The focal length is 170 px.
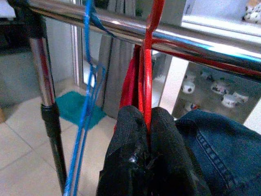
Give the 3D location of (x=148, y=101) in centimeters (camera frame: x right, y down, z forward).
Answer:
(0.9, 0.3, 8.9)

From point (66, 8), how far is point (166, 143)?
0.588 ft

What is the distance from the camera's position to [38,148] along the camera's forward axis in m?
1.06

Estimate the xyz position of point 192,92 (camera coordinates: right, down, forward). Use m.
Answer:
(0.278, -0.016, 0.745)

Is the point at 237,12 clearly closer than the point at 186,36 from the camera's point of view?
No

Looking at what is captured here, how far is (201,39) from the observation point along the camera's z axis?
12.0cm

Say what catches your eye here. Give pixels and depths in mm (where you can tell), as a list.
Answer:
- blue hanger (84, 114)
- red hanger (148, 62)
- rail (122, 26): 148 mm

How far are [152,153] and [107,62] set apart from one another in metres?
1.10

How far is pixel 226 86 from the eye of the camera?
72.9cm

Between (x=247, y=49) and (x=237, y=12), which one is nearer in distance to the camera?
(x=247, y=49)

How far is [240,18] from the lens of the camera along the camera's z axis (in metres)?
0.75

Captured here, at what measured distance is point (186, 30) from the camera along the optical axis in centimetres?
12.4

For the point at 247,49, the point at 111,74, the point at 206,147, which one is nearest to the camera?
the point at 247,49

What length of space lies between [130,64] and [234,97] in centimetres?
66.4

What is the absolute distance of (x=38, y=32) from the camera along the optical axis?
244 mm

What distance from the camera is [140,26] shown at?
0.14 m

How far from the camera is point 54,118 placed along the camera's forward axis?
0.34m

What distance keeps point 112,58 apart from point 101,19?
0.95 metres
